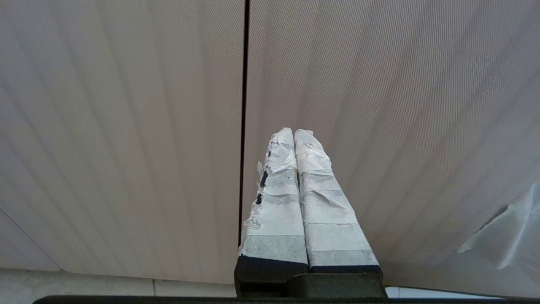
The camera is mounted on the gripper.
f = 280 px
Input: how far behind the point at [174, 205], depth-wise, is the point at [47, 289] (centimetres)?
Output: 21.9
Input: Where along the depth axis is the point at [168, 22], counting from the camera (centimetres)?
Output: 25.6
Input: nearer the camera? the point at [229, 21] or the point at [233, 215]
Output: point at [229, 21]
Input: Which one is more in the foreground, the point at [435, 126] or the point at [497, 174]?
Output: point at [435, 126]
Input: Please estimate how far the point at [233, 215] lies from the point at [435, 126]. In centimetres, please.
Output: 33.5
